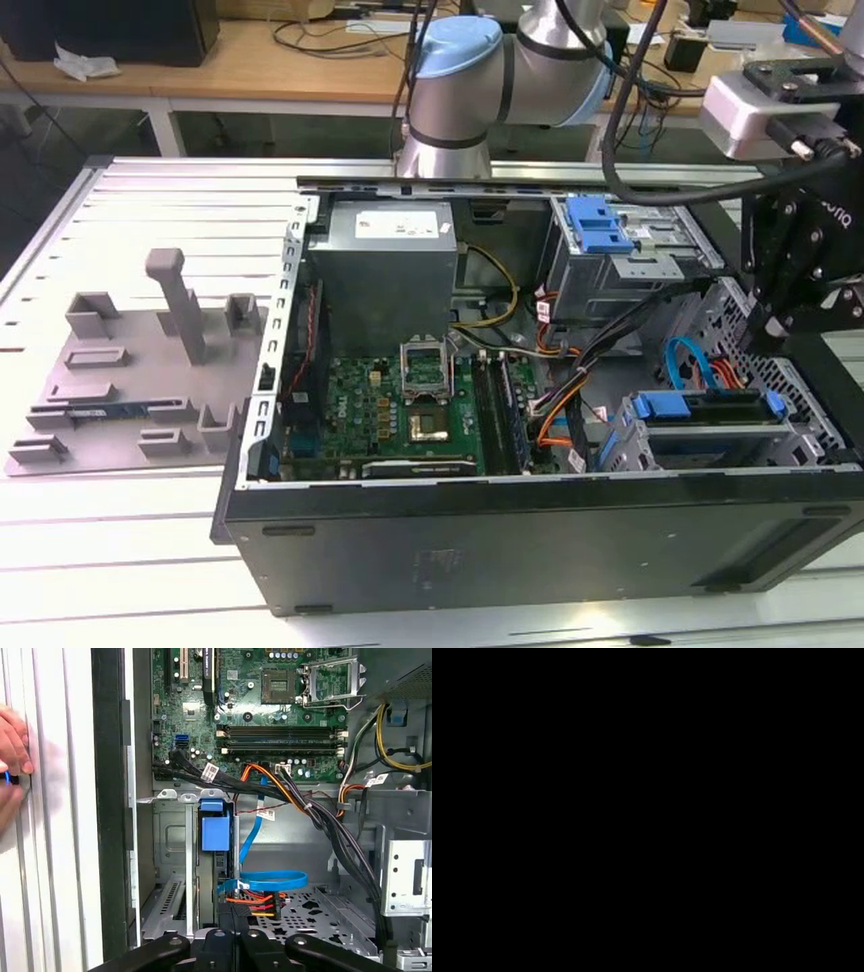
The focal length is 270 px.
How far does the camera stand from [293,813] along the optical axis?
36.5 centimetres

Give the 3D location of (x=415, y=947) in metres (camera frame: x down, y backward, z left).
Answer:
(0.112, -0.221, -0.167)

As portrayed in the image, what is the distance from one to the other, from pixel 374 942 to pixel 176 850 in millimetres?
242

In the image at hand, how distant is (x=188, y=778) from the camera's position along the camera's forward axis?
28.8 centimetres

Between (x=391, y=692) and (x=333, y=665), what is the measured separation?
7.9 cm

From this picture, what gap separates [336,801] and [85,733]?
0.346 meters

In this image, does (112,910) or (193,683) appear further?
(193,683)

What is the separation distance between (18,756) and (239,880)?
1.042ft

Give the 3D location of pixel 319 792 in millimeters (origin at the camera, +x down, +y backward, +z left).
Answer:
(-27, -351, -137)

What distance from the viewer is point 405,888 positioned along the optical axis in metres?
0.206

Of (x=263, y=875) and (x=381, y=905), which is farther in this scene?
(x=263, y=875)

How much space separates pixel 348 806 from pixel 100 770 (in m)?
0.270

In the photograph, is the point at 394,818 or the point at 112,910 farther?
the point at 394,818

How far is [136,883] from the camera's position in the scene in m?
0.200

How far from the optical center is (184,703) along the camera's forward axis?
13.18 inches

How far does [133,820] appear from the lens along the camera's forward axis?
0.196m

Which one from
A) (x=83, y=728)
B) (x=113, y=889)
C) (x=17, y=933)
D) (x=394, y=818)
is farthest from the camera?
(x=17, y=933)

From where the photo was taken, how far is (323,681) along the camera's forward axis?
33.1 centimetres

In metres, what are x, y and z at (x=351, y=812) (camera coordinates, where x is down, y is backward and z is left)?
(0.000, -0.318, -0.164)

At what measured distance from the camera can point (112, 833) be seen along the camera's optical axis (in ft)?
0.626

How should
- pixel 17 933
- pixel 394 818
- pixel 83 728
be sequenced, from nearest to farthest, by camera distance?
pixel 394 818 < pixel 83 728 < pixel 17 933

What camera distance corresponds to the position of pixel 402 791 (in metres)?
0.231

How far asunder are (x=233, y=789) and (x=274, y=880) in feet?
0.332
